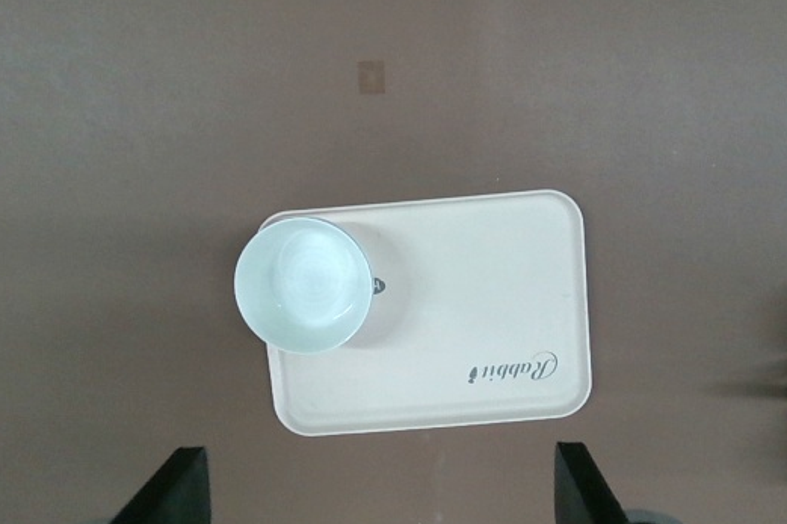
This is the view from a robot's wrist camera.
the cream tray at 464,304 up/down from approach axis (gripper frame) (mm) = down: 39
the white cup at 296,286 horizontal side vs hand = left
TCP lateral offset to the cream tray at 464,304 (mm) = right: 50
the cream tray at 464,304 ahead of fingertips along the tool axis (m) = 0.393
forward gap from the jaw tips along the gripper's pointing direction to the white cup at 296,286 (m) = 0.380
